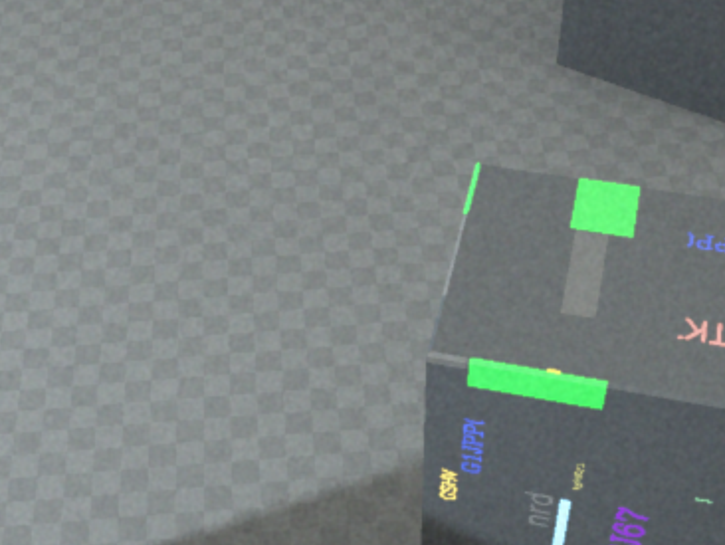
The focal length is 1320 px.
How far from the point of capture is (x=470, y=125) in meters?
0.613

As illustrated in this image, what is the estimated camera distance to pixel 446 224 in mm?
571

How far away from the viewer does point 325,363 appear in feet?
1.707

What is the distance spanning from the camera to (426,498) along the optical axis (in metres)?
0.292

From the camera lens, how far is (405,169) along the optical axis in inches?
23.40
